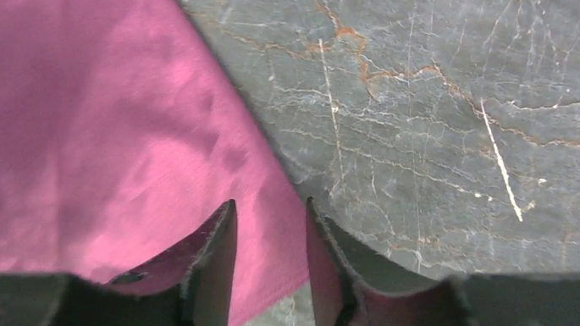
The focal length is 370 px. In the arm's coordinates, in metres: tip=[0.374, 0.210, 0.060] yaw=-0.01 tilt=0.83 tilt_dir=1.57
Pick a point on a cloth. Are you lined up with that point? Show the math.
Cloth: pixel (91, 140)
Spot straight below the gripper: (272, 193)
Gap right in the picture ≈ -0.096 m
Gap up in the picture ≈ 0.029 m
Picture right, in the arm's axes = (cos(yaw), sin(yaw)) = (cos(-0.01), sin(-0.01)) = (1.000, -0.010)
Picture up, in the arm's axes = (-sin(yaw), cos(yaw)) = (0.010, 1.000)
Move = gap right * picture right + gap up * picture up = -0.096 * (1.000, -0.010) + 0.029 * (0.010, 1.000) = (-0.096, 0.030) m
Target = tip + move = (0.374, 0.210) + (-0.096, 0.030) = (0.278, 0.240) m
Distance to move = sqrt((-0.096)^2 + 0.030^2) = 0.101 m
Lined up (within 0.02 m)? 0.101 >= 0.02, so no
